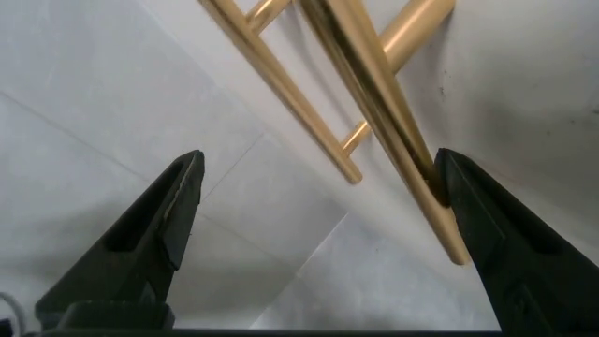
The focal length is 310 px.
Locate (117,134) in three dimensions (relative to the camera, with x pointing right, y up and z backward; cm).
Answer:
(-27.4, 5.2, -46.0)

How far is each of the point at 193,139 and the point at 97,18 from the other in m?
0.210

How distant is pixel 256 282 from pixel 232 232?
0.652ft

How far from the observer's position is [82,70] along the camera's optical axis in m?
0.406

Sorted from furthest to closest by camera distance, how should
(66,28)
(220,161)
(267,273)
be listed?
(267,273), (220,161), (66,28)

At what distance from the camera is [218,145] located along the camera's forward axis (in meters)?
0.550

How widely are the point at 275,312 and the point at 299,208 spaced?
371 mm

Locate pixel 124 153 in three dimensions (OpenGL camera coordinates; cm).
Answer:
(-27.2, 2.4, -47.7)

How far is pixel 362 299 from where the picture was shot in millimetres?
756

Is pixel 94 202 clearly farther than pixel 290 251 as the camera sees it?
No

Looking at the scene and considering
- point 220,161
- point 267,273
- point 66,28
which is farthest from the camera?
point 267,273

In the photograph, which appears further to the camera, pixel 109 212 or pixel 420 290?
pixel 420 290

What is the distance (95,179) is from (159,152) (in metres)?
0.101

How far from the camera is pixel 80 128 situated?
0.434 metres

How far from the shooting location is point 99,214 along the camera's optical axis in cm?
49.9

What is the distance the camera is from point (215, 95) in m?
0.510

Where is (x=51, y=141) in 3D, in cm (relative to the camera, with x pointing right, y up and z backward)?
(-34.4, 3.7, -42.4)

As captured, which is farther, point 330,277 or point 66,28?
point 330,277

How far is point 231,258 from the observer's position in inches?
27.27

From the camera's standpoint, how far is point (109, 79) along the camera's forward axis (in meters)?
0.425

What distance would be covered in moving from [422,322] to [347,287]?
19.8 cm

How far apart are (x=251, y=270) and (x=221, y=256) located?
10.0cm

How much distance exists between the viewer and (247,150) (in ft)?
1.921
